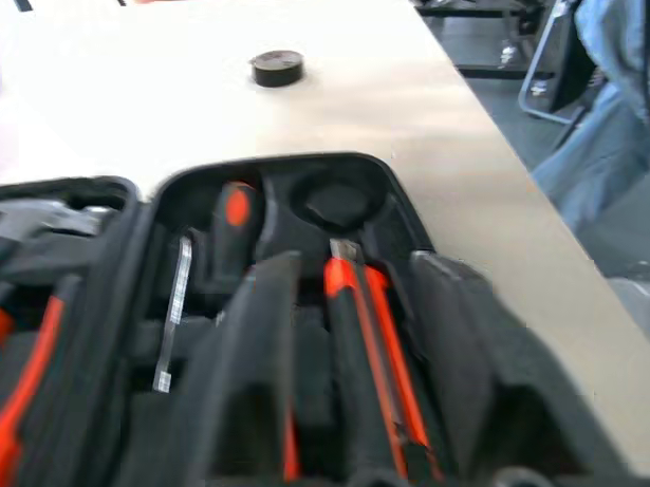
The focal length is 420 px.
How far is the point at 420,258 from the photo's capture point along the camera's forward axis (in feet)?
0.322

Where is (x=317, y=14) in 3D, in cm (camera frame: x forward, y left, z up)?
(54.8, 1.0, 30.3)

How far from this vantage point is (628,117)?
2.673 feet

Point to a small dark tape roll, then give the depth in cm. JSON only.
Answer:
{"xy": [276, 69], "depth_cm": 39.3}

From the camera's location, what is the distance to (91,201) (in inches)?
9.62

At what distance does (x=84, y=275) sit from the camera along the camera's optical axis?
7.74 inches

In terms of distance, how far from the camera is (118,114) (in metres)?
0.373

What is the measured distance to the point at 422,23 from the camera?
49.6 centimetres

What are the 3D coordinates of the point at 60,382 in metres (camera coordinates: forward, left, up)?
(0.153, 0.098, -0.052)

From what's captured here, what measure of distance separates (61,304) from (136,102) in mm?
267

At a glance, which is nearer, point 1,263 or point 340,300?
point 340,300

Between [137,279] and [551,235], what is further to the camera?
[551,235]

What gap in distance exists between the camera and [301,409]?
149 millimetres

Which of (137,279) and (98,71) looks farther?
(98,71)

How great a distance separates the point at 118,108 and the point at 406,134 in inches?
10.42

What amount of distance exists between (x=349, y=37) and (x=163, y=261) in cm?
37.9

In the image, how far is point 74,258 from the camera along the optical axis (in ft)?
0.676

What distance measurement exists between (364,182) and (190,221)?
0.102m
